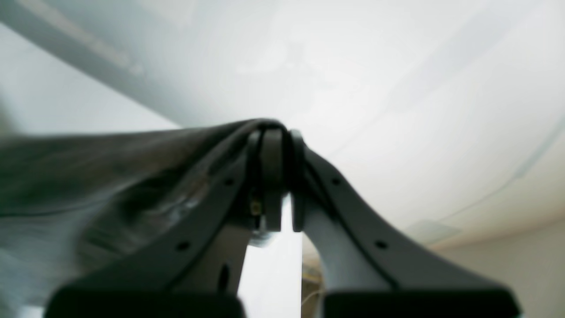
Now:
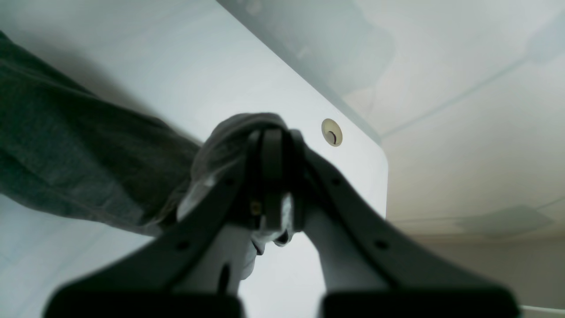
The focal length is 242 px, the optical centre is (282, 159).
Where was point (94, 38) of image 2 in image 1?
out of view
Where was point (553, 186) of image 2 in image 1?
[442, 201]
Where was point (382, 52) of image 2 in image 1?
[277, 112]
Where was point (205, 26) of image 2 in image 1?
[95, 109]
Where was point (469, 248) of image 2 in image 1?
hidden
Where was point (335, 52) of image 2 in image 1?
[238, 113]
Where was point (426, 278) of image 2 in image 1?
on the gripper
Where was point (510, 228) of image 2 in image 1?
[425, 239]
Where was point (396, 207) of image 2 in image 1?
hidden
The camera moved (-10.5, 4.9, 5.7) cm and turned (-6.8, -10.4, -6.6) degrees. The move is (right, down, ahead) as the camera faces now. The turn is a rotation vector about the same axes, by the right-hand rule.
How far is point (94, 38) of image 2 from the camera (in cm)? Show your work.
In image 1: out of view, so can't triangulate
Depth ≈ 29.3 cm
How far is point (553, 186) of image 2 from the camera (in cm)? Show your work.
In image 1: (442, 201)
Lens distortion: too large to triangulate
Depth ≈ 71.8 cm
